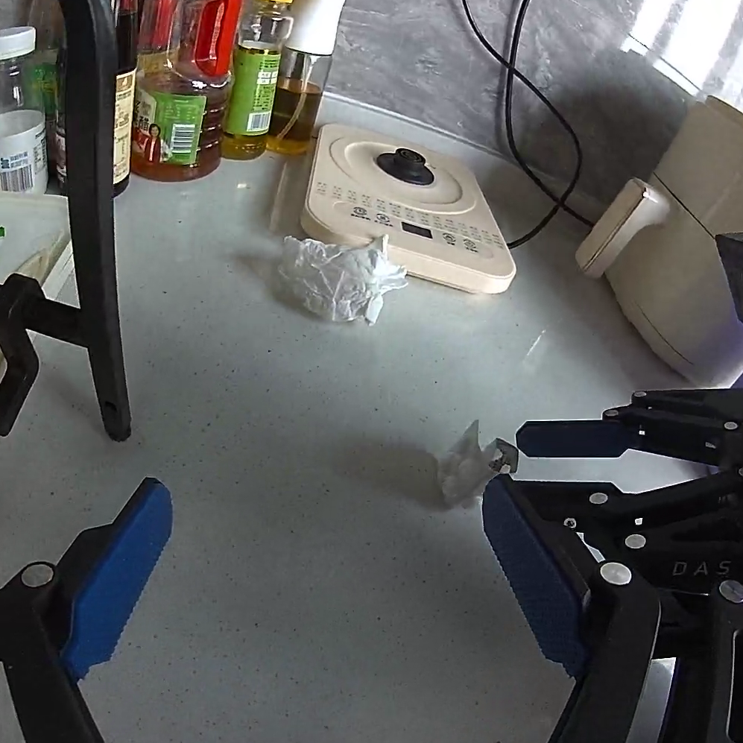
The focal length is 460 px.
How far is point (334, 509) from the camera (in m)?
0.201
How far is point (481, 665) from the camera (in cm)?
16.4
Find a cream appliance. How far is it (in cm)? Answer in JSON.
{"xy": [372, 187], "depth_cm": 35.6}
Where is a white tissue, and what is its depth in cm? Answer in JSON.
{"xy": [334, 281], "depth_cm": 26.5}
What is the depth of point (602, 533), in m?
0.127
